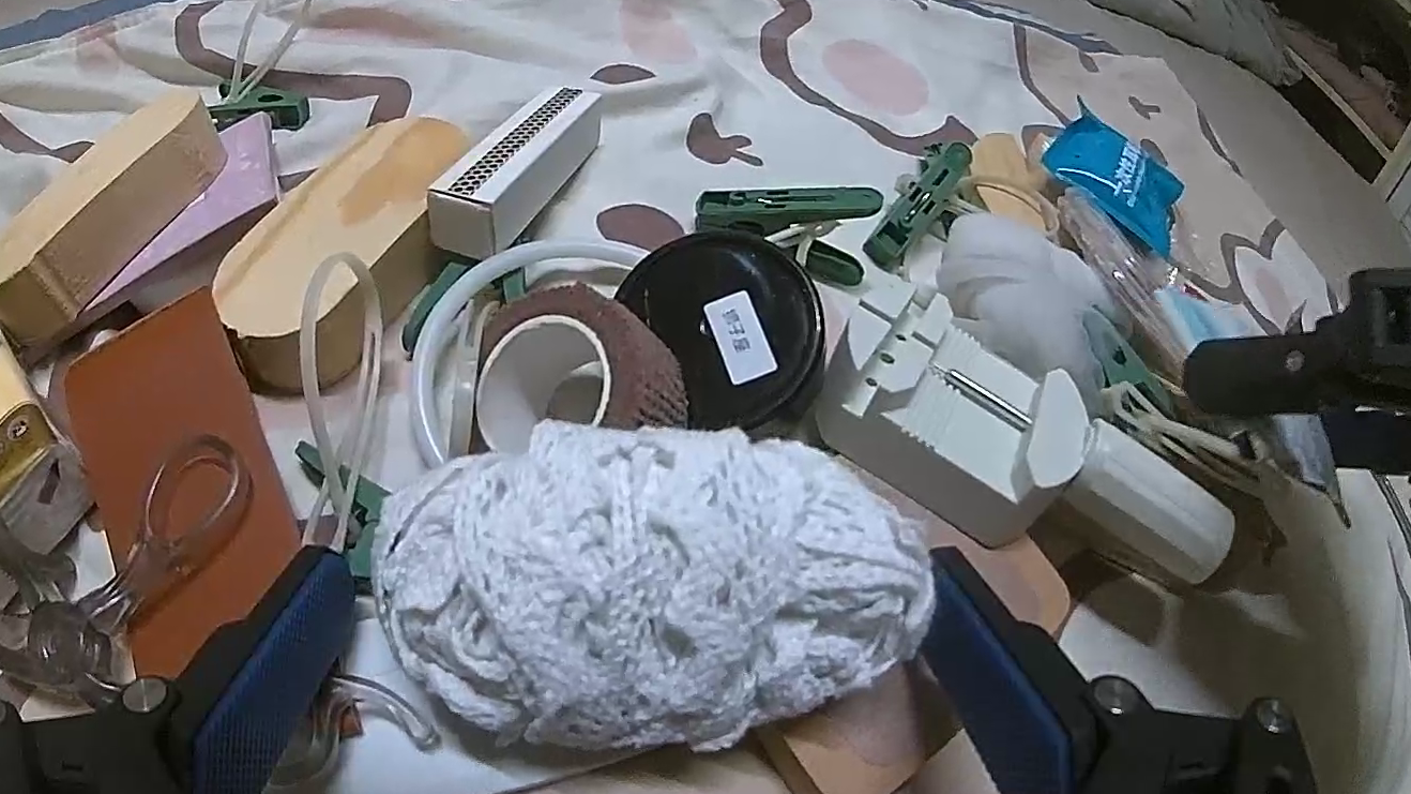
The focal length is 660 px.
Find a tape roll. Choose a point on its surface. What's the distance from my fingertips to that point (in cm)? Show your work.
Where the fingertips would meet: at (624, 539), depth ~ 13.1 cm
Tape roll: at (563, 350), depth ~ 11.8 cm
Forward = object depth - fingertip depth = 11.8 - 13.1 = -1.3 cm
Right of the fingertips ~ -1.1 cm
Down from the fingertips ~ -3.8 cm
Straight-line distance = sqrt(forward**2 + right**2 + down**2) = sqrt((-1.3)**2 + (-1.1)**2 + (-3.8)**2) = 4.2 cm
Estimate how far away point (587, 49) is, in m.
0.230
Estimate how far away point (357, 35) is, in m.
0.221
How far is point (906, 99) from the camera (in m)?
0.249
